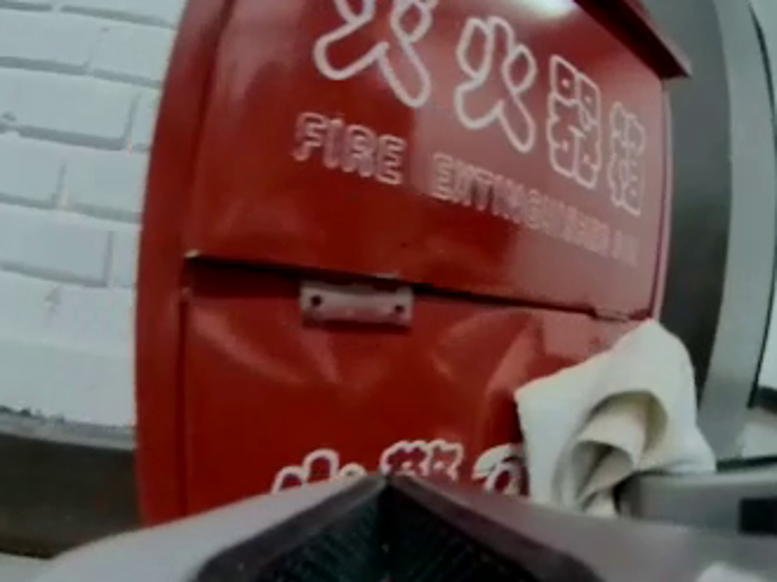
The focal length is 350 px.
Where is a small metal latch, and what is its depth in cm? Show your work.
Position in the image: (352, 307)
Edges: (299, 302), (412, 308)
Size in pixels = √((412 - 299)² + (308 - 302)²) = 113 px
True size ≈ 4.5 cm
Depth = focal length × true size / size in pixels = 350 × 4.5 / 113 = 13.9 cm
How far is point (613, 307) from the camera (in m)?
0.207
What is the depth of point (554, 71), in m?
0.159
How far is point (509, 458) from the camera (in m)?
0.181
